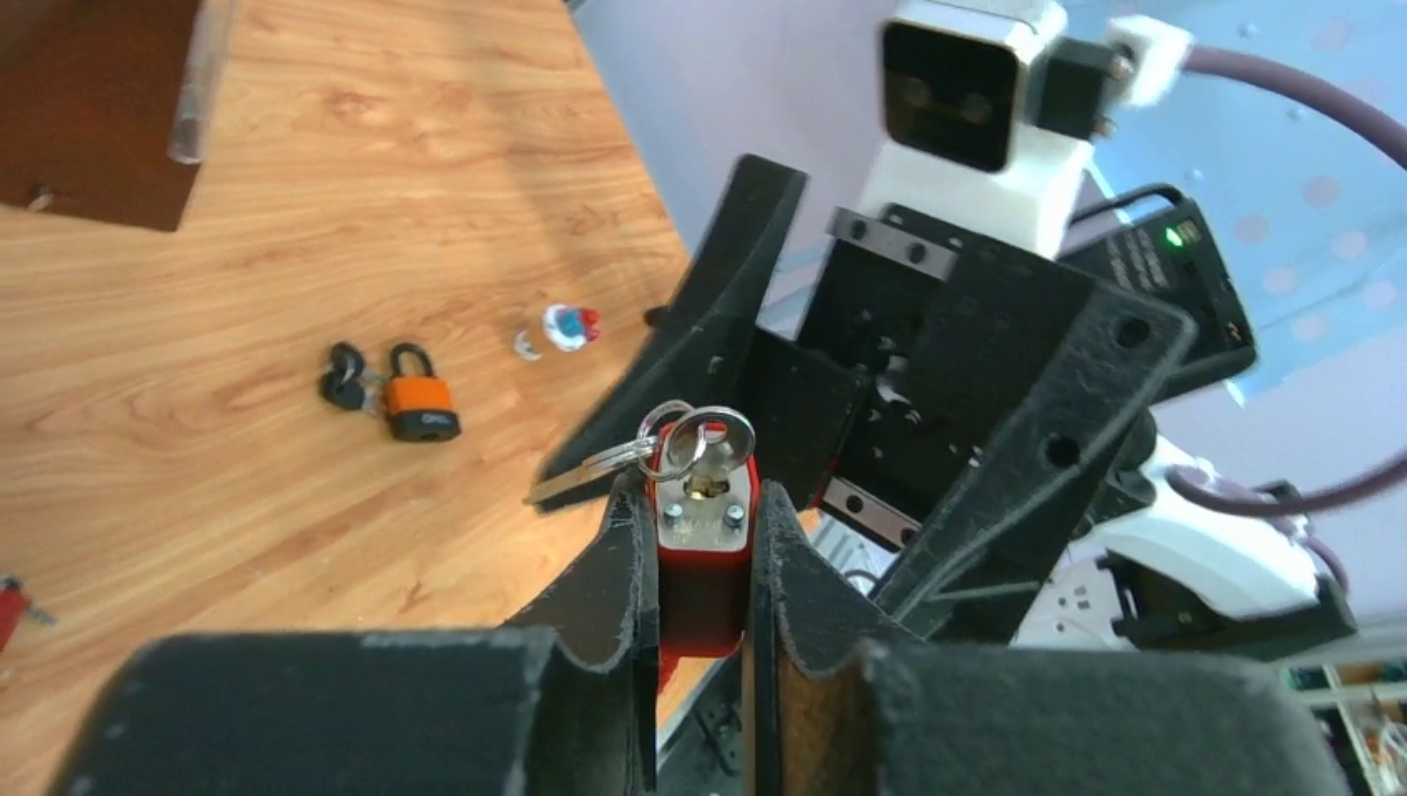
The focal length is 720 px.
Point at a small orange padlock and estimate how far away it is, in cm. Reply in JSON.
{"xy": [422, 415], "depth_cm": 48.4}
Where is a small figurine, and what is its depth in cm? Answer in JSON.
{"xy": [559, 332], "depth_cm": 57.6}
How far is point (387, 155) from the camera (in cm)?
56.3
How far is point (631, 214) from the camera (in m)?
0.805
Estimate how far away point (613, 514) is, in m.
0.117
